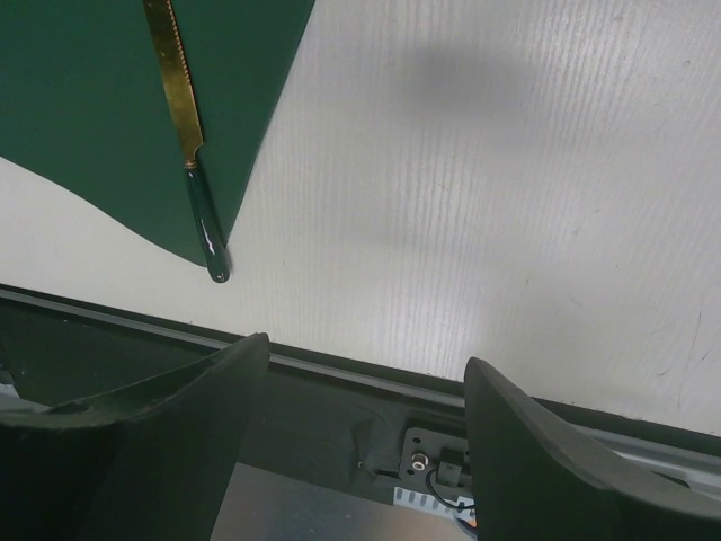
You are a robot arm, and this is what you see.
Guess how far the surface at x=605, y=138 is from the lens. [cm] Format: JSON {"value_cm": 20.0}
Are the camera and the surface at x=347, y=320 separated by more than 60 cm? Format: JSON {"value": false}
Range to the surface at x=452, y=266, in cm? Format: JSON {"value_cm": 25.2}
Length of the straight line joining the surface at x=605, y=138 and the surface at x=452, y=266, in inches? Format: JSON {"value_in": 3.9}
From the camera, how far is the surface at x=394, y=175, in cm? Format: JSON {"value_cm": 22.9}
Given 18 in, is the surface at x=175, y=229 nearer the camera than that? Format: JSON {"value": true}
